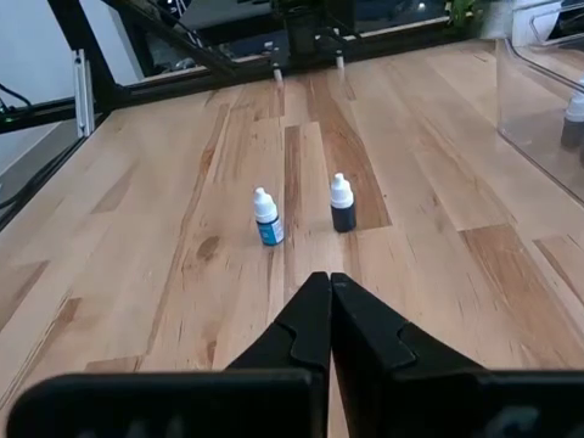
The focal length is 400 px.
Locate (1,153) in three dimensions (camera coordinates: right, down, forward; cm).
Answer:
(-195.1, -43.7, 263.3)

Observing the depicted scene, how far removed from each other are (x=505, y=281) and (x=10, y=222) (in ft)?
1.62

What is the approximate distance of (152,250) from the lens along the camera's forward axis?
35.2 centimetres

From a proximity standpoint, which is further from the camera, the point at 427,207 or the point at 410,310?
the point at 427,207

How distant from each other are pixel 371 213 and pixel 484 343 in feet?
0.46

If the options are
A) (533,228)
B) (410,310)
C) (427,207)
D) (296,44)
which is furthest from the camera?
(296,44)

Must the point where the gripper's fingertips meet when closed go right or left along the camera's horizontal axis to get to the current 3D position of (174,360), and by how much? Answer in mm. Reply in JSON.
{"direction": "left", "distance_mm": 84}

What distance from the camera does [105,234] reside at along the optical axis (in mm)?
388

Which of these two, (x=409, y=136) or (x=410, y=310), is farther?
(x=409, y=136)

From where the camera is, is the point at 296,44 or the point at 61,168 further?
the point at 296,44

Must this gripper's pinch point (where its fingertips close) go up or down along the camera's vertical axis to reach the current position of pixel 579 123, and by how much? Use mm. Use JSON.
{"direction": "up", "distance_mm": 97}

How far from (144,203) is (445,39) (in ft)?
1.84

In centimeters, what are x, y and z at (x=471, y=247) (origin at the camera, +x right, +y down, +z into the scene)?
(12.7, 2.0, 28.2)

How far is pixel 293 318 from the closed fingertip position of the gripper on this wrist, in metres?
0.03

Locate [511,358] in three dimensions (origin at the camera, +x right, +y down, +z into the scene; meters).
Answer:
(0.117, 0.074, 0.211)

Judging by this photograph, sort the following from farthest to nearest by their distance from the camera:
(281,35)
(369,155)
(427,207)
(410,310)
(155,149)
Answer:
(281,35), (155,149), (369,155), (427,207), (410,310)

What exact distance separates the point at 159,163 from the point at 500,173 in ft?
1.25

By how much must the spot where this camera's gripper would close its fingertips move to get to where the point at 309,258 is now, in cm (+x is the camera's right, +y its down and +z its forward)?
(0.4, 1.1, 19.6)

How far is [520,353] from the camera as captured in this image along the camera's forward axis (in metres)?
0.21

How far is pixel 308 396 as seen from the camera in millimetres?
36

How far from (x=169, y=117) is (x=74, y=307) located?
15.61 inches

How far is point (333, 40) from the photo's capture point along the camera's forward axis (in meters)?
0.68

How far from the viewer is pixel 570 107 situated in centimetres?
33.1

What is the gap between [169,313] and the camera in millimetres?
285

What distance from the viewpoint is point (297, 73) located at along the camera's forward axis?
27.03 inches

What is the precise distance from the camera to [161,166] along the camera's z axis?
49.1cm

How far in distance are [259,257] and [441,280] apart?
0.14 m
